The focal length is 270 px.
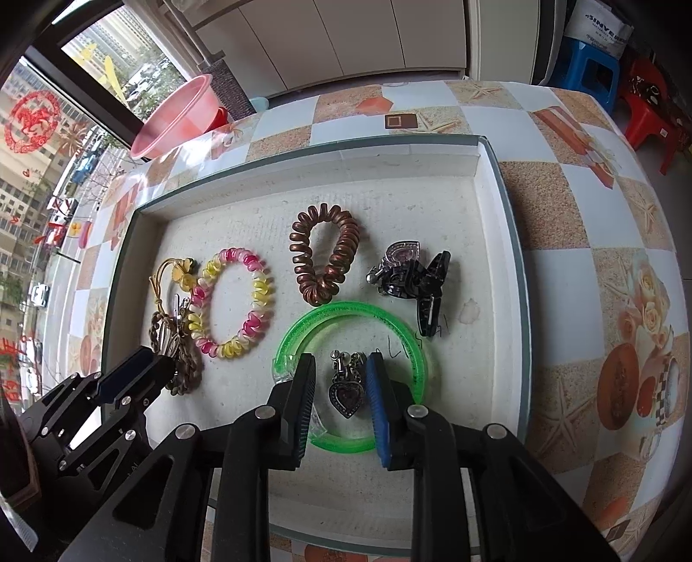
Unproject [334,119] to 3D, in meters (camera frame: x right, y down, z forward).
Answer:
(-0.004, -0.149, 0.191)

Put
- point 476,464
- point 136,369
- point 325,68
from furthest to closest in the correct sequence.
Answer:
point 325,68
point 136,369
point 476,464

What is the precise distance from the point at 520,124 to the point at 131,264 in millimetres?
358

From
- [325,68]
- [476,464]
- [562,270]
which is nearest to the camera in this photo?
[476,464]

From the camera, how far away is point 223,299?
16.6 cm

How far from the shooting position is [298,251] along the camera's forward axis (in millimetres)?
144

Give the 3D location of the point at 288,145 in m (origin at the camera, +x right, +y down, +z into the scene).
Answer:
(-0.043, -0.127, 0.197)

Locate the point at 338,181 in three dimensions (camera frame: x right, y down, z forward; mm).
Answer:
(0, -75, 164)

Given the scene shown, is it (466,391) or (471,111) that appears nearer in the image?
(466,391)

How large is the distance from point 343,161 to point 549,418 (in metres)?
0.191

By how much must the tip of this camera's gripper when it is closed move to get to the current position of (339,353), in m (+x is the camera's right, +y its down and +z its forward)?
(-0.001, -0.007, 0.004)

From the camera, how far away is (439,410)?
0.116m

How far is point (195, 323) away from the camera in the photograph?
159 millimetres

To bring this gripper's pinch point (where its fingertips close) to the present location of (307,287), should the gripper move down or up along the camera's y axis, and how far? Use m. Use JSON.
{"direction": "up", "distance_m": 0.040}

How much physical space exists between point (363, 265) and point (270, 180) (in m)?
0.090

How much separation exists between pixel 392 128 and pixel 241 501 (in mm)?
226

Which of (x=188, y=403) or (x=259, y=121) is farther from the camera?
(x=259, y=121)

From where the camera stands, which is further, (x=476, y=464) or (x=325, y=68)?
(x=325, y=68)

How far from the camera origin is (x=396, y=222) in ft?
0.484

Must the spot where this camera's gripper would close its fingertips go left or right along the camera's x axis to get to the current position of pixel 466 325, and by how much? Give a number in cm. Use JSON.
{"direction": "right", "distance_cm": 6.3}

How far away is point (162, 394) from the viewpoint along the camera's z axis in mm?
166

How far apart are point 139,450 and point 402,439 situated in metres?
0.123

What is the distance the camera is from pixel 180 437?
0.061m

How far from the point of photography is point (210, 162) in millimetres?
227

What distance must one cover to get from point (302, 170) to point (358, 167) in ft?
0.118

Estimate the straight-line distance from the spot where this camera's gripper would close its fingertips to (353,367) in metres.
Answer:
0.006

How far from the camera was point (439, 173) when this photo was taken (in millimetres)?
145
